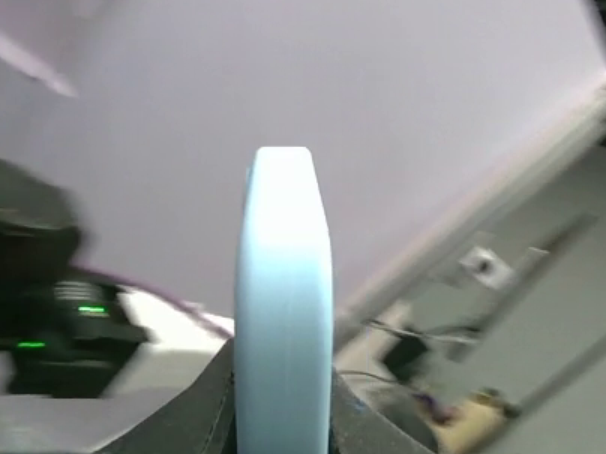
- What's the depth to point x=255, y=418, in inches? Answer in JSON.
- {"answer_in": 3.0}
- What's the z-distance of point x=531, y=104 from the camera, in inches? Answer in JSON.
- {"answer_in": 31.5}
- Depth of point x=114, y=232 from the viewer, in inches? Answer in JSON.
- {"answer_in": 27.9}
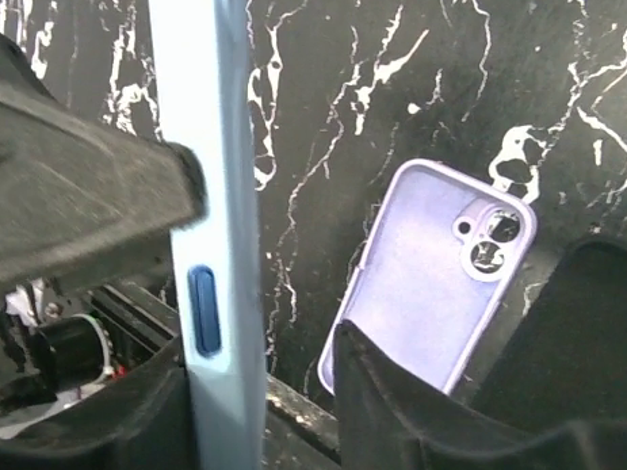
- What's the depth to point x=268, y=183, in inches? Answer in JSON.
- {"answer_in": 13.7}
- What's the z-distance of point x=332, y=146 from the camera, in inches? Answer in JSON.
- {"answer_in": 12.5}
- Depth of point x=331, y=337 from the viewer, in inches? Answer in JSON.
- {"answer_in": 12.6}
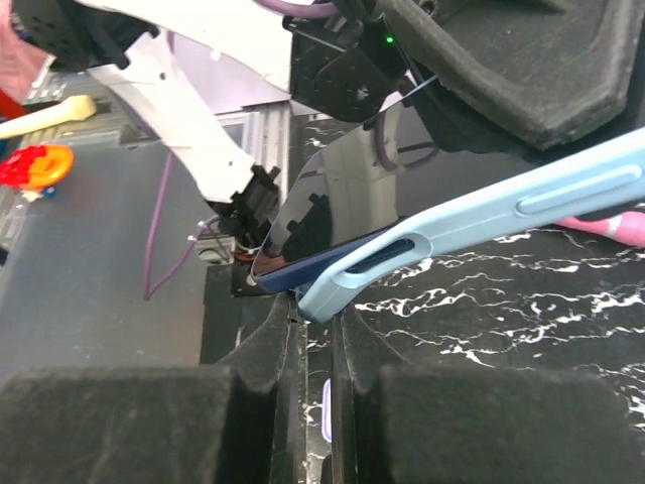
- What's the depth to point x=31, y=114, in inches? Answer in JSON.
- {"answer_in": 32.9}
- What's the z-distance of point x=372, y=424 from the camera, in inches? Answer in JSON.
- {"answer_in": 1.9}
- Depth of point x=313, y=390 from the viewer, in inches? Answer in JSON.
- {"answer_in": 19.8}
